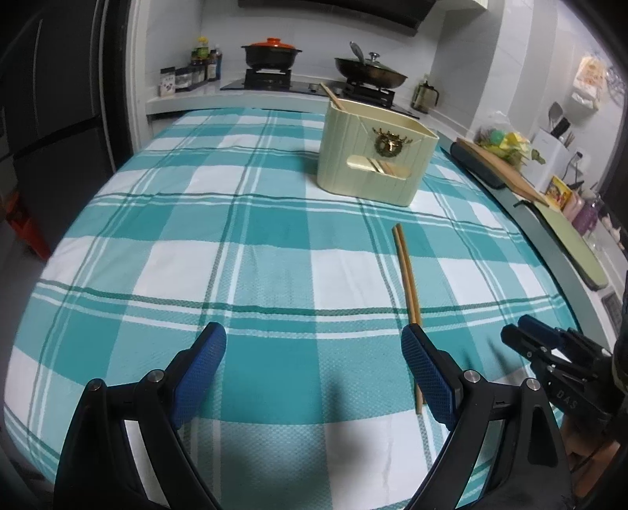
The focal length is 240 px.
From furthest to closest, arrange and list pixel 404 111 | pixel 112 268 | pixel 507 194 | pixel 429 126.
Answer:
pixel 404 111 > pixel 429 126 > pixel 507 194 > pixel 112 268

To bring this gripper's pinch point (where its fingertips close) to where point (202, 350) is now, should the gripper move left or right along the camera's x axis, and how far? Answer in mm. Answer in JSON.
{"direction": "left", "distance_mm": 45}

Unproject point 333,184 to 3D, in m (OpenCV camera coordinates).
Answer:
(0.031, -0.108, 0.335)

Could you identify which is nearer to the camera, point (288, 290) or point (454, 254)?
point (288, 290)

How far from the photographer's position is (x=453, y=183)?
48.2 centimetres

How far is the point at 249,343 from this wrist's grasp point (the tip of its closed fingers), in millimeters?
73

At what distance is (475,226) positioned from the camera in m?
0.37

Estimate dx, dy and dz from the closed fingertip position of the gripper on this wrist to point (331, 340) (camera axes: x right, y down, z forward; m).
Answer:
(0.016, 0.031, 0.059)

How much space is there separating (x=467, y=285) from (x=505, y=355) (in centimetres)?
10.4

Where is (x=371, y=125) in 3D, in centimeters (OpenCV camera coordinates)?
(7.6, -17.0, 26.6)

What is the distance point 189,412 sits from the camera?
6.7 centimetres

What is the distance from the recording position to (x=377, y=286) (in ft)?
0.77

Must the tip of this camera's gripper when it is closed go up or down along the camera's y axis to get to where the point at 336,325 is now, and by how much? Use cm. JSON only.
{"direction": "down", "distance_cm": 2.1}

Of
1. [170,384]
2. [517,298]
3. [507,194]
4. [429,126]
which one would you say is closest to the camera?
[170,384]

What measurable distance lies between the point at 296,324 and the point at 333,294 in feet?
0.15

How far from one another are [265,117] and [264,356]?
2.036 feet

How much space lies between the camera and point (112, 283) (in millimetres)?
182

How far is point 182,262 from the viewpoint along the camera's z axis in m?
0.22

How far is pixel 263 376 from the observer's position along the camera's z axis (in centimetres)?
16.0

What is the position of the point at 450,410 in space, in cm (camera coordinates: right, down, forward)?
(4.7, 5.1, 6.0)

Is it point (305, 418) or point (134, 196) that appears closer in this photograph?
point (305, 418)

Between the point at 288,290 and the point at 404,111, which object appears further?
the point at 404,111

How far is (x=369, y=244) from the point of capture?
0.28m

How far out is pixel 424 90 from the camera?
0.94m

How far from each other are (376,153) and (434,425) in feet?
1.03

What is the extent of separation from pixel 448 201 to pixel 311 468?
0.47 m

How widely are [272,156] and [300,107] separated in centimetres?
36.9
